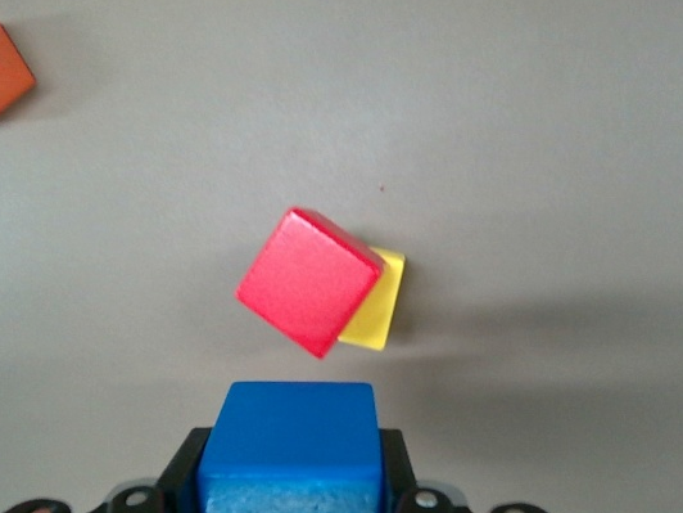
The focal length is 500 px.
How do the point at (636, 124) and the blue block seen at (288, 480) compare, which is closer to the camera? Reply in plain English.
Out of the point at (636, 124) and the blue block seen at (288, 480), closest to the camera is the blue block seen at (288, 480).
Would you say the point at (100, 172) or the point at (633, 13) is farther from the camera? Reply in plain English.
Given the point at (100, 172) and the point at (633, 13), the farther one from the lens is the point at (100, 172).
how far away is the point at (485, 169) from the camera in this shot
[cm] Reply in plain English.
The depth of the point at (485, 169) is 29.5 cm.
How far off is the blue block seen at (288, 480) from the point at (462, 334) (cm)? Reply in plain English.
The Euclidean distance from the point at (462, 334) to the blue block seen at (288, 480) measures 20.1 cm.
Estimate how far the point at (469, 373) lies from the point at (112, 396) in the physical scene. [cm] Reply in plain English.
The distance of the point at (112, 396) from the point at (469, 373) is about 24.3 cm.
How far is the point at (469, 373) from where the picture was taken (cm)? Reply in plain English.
The depth at the point at (469, 373) is 30.4 cm.
